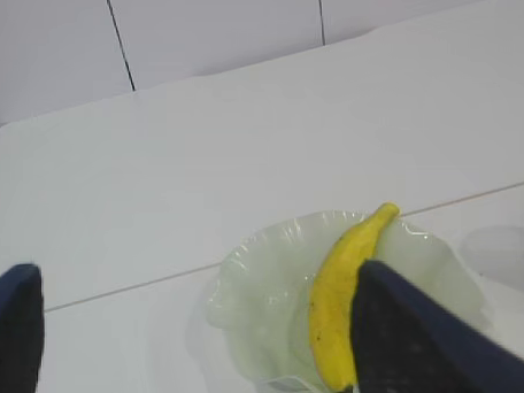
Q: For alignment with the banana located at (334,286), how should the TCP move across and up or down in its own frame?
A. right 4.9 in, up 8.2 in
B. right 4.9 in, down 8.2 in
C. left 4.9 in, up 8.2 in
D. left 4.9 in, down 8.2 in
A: B
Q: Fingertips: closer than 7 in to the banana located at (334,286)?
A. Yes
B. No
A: B
